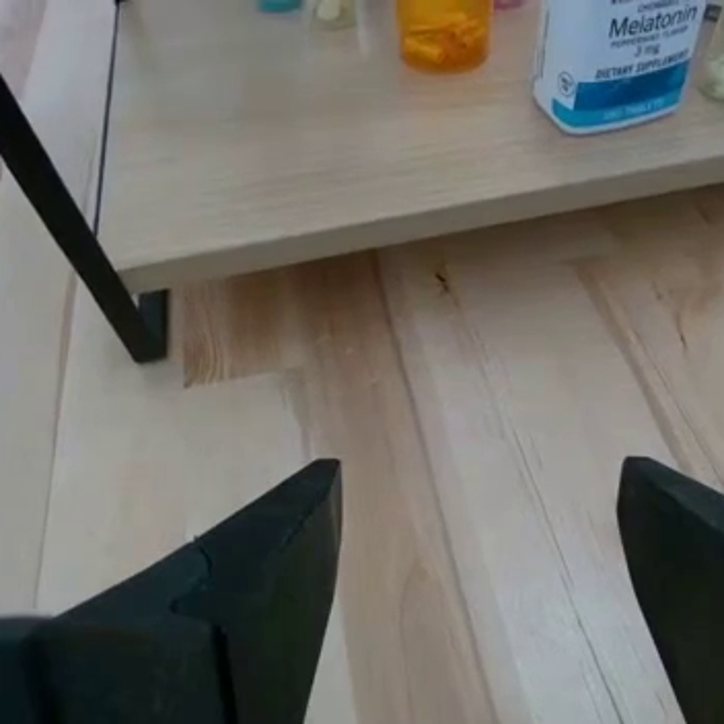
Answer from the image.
**Question:** Approach-axis distance from fingertips to the white bottle at pixel column 616, row 44, please.
**Answer:** Roughly 14.6 cm ahead of the tips.

**Question:** What's the forward offset of the yellowish bottle at pixel column 457, row 38 from the fingertips along the tool axis?
**Answer:** The yellowish bottle at pixel column 457, row 38 is 20.5 cm ahead.

**Question:** Calculate the end-effector-frame translation, excluding approach, that aligns the gripper with the white bottle at pixel column 616, row 44.
**Answer:** Move 4.9 cm to the right and 7.9 cm up.

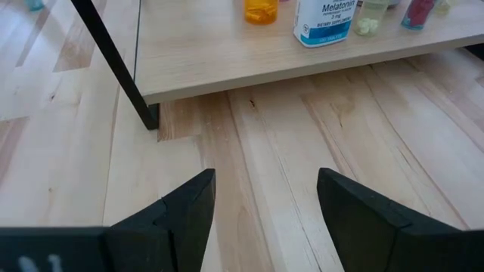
**Question:** Approach-axis distance from fingertips to the yellowish bottle at pixel column 258, row 16, please.
**Answer:** Roughly 20.6 cm ahead of the tips.

**Question:** What's the forward offset of the white bottle at pixel column 323, row 15 from the fingertips along the tool axis?
**Answer:** The white bottle at pixel column 323, row 15 is 14.4 cm ahead.

**Question:** Calculate the end-effector-frame translation, excluding approach, that aligns the gripper with the white bottle at pixel column 323, row 15.
**Answer:** Move 5.5 cm to the right and 7.9 cm up.

